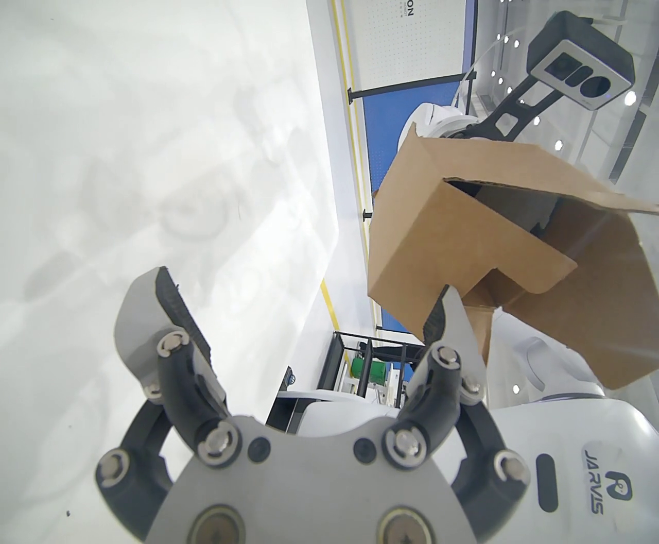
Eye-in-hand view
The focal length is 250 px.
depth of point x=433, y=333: 102mm
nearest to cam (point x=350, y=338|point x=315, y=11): point x=315, y=11
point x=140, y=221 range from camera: 182mm
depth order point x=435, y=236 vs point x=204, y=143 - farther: point x=204, y=143
